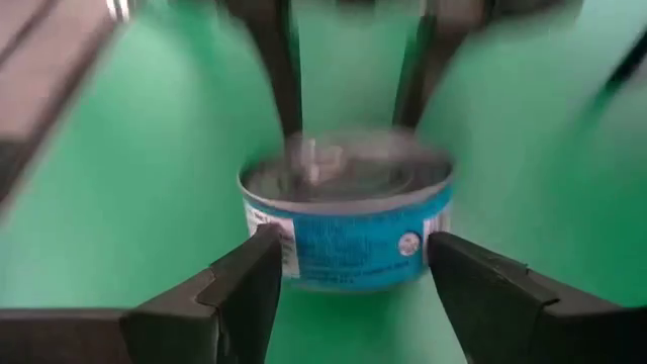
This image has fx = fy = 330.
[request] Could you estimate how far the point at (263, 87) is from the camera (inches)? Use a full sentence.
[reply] Measured from the camera, the point at (263, 87) is 9 in away.
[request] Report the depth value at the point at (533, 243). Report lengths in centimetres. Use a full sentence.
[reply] In camera coordinates, the point at (533, 243) has a depth of 16 cm.
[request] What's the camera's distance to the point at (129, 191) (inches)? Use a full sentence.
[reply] From the lens, the point at (129, 191) is about 8 in away.
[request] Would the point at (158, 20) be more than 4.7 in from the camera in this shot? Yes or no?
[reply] Yes.
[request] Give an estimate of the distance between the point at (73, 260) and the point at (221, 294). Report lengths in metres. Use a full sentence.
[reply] The 3D distance between the point at (73, 260) and the point at (221, 294) comes to 0.16 m.
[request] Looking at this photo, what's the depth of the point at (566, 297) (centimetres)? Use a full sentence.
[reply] The z-distance from the camera to the point at (566, 297) is 6 cm.
